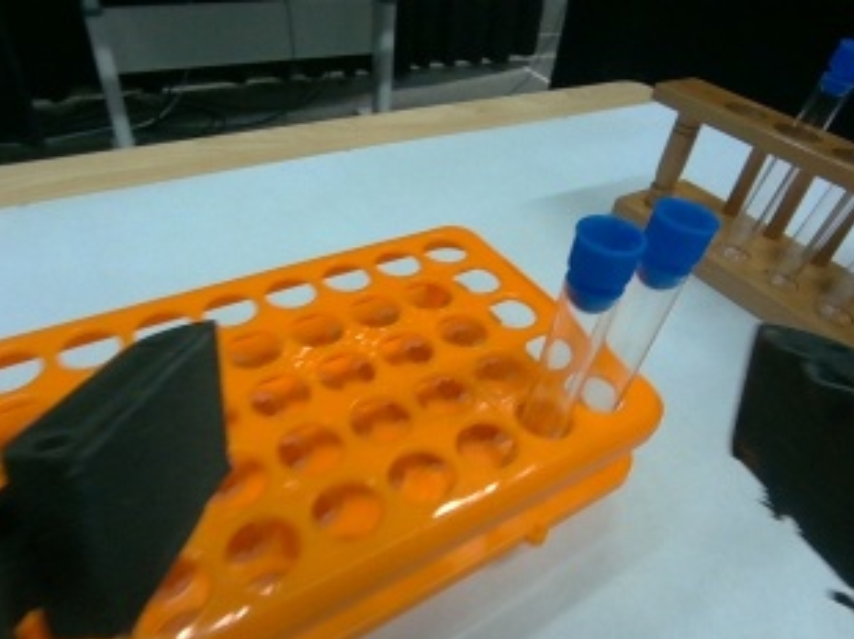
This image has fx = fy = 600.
What is the camera-relative position of the blue-capped test tube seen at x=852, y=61, in centimeters, with the axes x right, y up, z backward?
(18.9, 11.9, -26.2)
